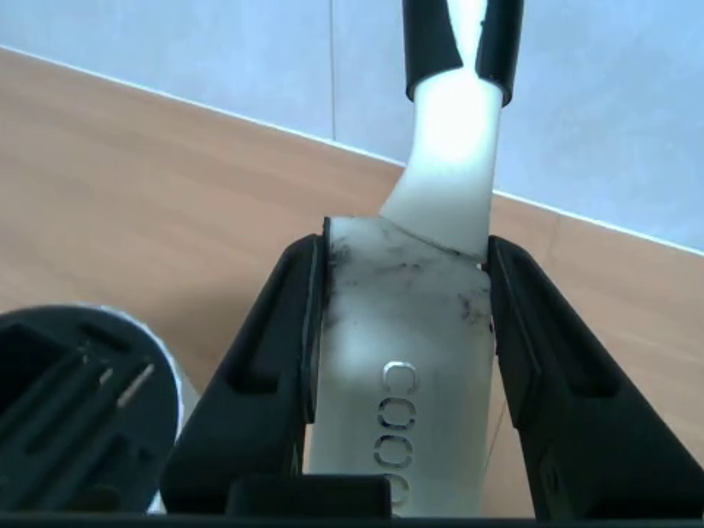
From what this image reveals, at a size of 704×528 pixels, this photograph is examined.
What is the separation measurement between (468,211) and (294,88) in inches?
21.12

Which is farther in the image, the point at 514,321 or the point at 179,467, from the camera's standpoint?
the point at 514,321

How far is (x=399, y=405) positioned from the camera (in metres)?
0.109

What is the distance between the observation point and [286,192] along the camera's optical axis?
57.7cm

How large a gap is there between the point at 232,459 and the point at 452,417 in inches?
2.29

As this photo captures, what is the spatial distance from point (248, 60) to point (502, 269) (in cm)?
58.2

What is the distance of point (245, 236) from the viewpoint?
528 mm

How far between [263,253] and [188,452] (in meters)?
0.451

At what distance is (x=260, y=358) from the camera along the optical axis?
0.086 meters

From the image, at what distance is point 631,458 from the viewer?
66 millimetres

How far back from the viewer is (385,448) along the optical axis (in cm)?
10.9

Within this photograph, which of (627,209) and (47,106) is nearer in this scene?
(627,209)

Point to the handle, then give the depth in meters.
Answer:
[408,352], 0.110 meters

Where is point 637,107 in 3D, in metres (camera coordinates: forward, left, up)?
(0.436, -0.267, 0.146)

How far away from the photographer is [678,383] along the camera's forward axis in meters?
0.417

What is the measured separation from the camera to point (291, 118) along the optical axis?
636mm

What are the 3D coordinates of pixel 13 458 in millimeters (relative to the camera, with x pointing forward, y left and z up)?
(184, 127, -73)

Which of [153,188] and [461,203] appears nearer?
[461,203]
